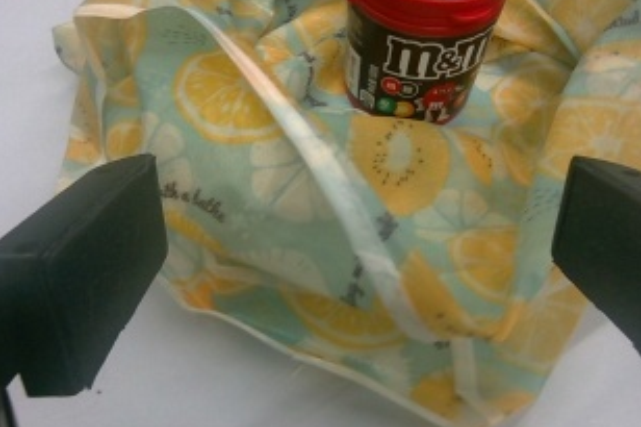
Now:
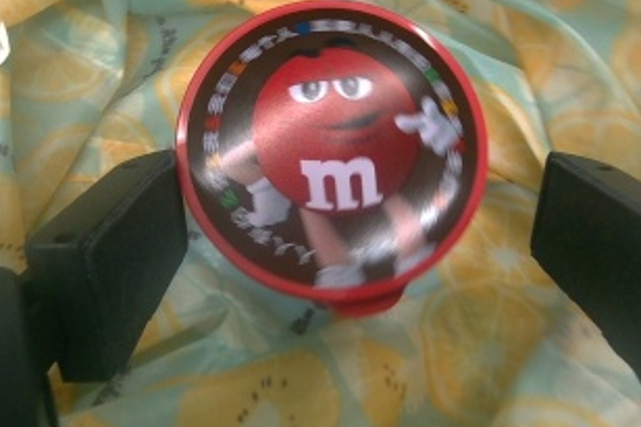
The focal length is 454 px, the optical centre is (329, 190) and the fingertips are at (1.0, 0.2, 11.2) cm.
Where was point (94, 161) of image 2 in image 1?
[260, 55]
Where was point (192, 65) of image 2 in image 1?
[312, 14]
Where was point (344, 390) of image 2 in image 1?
[450, 142]
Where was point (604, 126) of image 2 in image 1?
out of view
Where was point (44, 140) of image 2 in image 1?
[239, 31]
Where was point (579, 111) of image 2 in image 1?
out of view
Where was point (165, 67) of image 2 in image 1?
[294, 17]
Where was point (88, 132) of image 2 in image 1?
[257, 36]
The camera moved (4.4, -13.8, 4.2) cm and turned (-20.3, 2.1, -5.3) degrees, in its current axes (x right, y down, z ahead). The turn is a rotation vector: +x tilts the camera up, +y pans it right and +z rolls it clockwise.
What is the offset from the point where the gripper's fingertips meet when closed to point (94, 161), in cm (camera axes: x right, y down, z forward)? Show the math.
Same point in image 1: (260, 55)
Lens distortion: small
Corrected for the turn = (260, 55) rotated by (20.3, -2.1, 5.3) degrees = (251, -161)
Disparity in y = -161 - 161 = -322 px
Pixels from centre = -161 - 190 = -351 px
Depth = (focal length × move down - pixels from centre × move ahead) / disparity = (454 × (-13.8) - (-351) × 4.2) / (-322) = (-6265.2 - (-1474.2)) / (-322) = -4791 / (-322) = 14.9 cm
Right of the camera = (x - centre x) × depth / focal length = (94 - 329) × 14.9 / 454 = -7.7 cm
Down from the camera = (y - centre y) × depth / focal length = (161 - 190) × 14.9 / 454 = -1.0 cm
Offset = (right, down, depth) - fingertips = (-7.7, -1.0, 14.9) - (1.0, 0.2, 11.2) = (-8.7, -1.2, 3.7) cm
Between the fingers? no
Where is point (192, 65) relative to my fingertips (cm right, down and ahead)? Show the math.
Same point in image 1: (312, 14)
Lens distortion: small
Corrected for the turn = (312, 14) rotated by (20.3, -2.1, 5.3) degrees = (318, -214)
Disparity in y = -214 - 65 = -279 px
Pixels from centre = -214 - 190 = -404 px
Depth = (focal length × move down - pixels from centre × move ahead) / disparity = (454 × (-13.8) - (-404) × 4.2) / (-279) = (-6265.2 - (-1696.8)) / (-279) = -4568.4 / (-279) = 16.4 cm
Right of the camera = (x - centre x) × depth / focal length = (192 - 329) × 16.4 / 454 = -4.9 cm
Down from the camera = (y - centre y) × depth / focal length = (65 - 190) × 16.4 / 454 = -4.5 cm
Offset = (right, down, depth) - fingertips = (-4.9, -4.5, 16.4) - (1.0, 0.2, 11.2) = (-5.9, -4.7, 5.2) cm
Between the fingers? no
